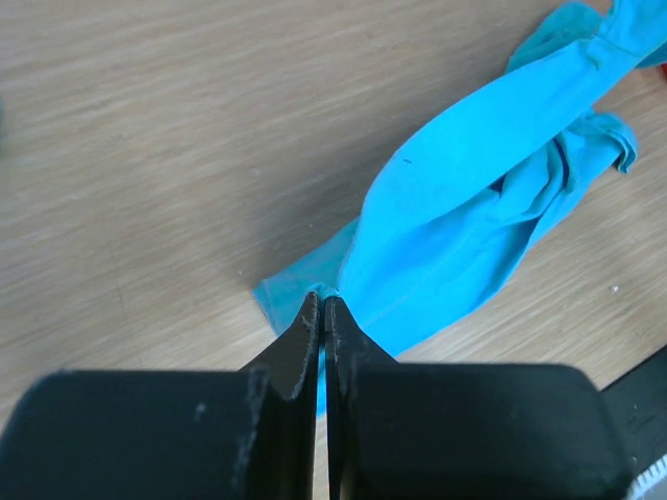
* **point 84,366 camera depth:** 13.5 inches
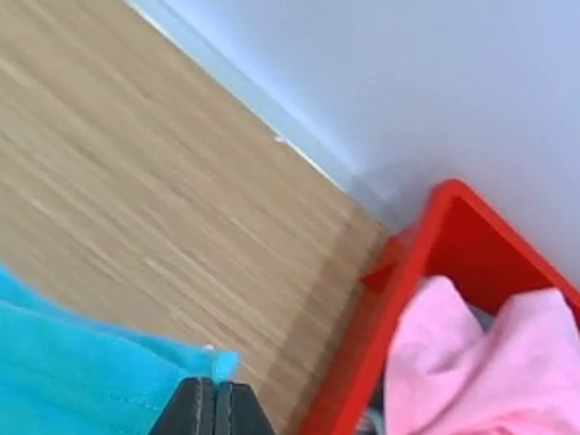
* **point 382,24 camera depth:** 20.9 inches
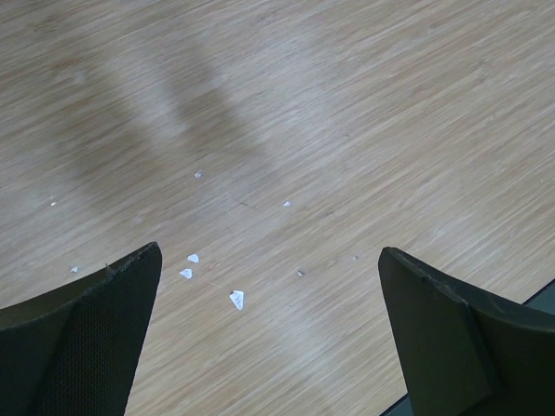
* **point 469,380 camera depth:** 3.2 inches
